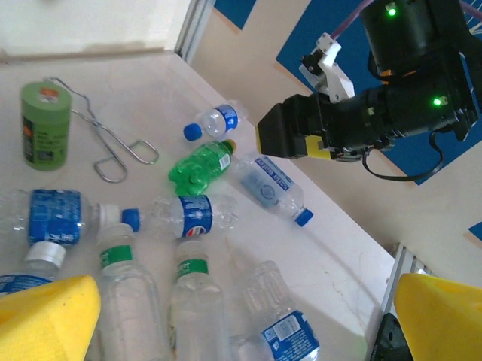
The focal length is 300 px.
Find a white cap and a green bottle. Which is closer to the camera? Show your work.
White cap: pixel (50, 252), depth ~ 29.0 cm
Green bottle: pixel (193, 173), depth ~ 43.6 cm
Compare the depths: 29.0 < 43.6
Closer to the camera: white cap
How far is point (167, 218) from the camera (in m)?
0.376
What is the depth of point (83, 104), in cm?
49.4
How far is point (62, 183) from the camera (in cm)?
39.1
